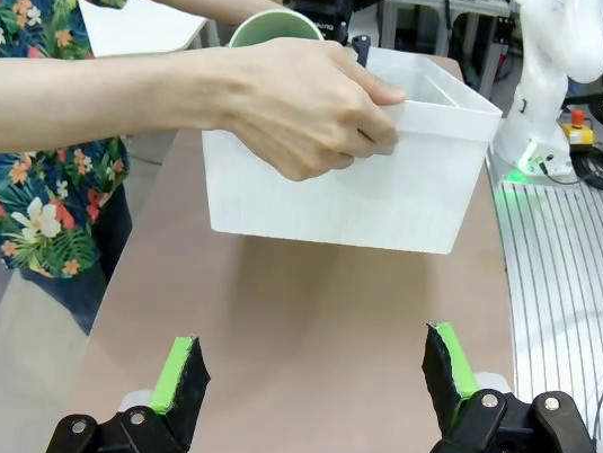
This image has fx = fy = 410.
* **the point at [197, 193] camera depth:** 69.0 cm
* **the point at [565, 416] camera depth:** 7.6 cm
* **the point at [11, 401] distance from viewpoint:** 127.1 cm
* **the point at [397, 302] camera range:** 56.1 cm
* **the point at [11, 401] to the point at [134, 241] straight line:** 131.9 cm
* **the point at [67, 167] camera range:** 56.9 cm
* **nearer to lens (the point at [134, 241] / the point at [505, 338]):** the point at [505, 338]
